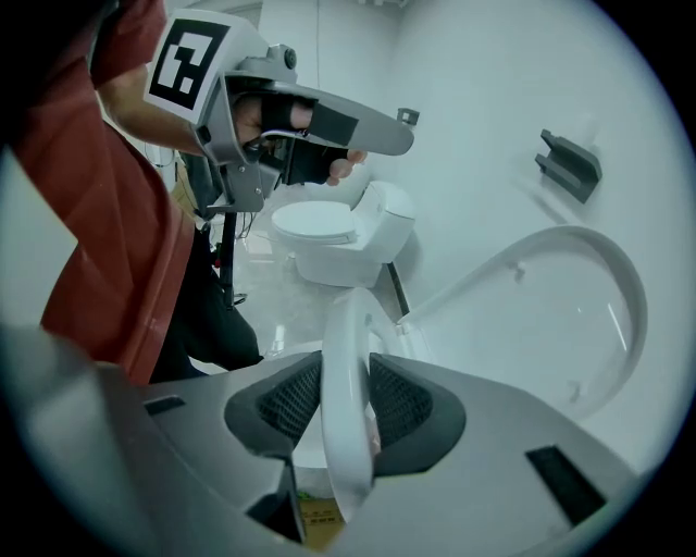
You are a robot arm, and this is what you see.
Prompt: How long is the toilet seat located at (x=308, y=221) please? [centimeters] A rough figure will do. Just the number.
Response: 39

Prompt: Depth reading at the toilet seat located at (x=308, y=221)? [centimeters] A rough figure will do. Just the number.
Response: 75

